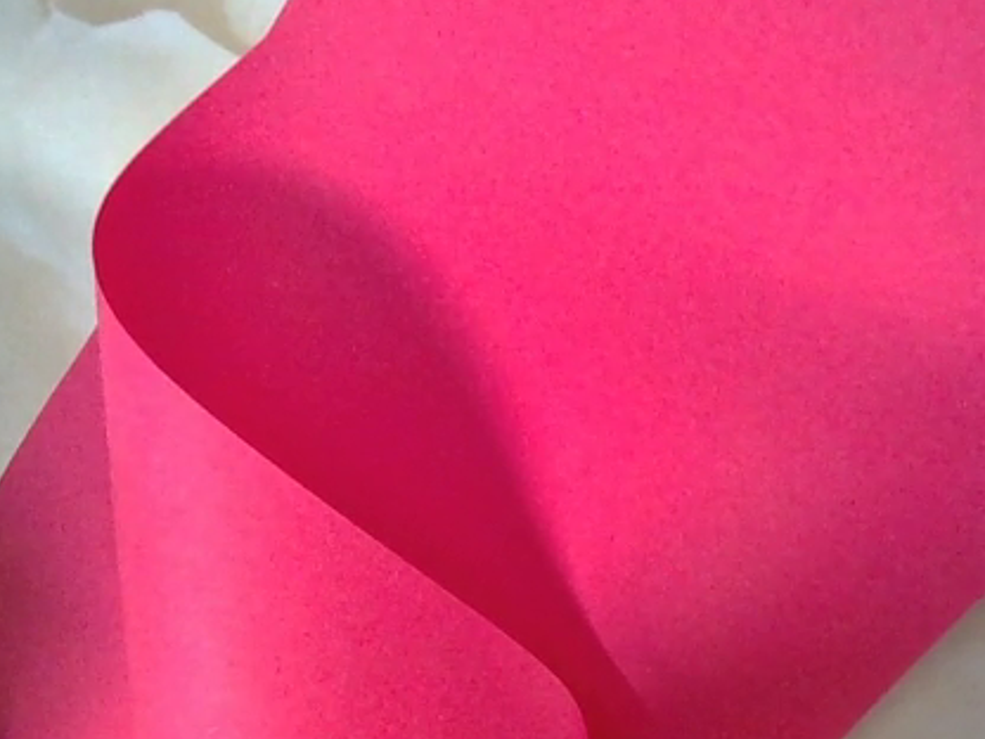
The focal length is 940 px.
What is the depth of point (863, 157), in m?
0.08
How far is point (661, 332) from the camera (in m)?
0.09
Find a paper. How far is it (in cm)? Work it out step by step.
Pixel: (612, 344)
Endpoints: (254, 54), (888, 682)
Size in pixels = √((888 - 254)² + (682 - 54)²) = 892 px
Real size ≈ 9.4 cm
Depth = focal length × real size / size in pixels = 940 × 9.4 / 892 = 9.9 cm
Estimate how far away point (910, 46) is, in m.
0.08
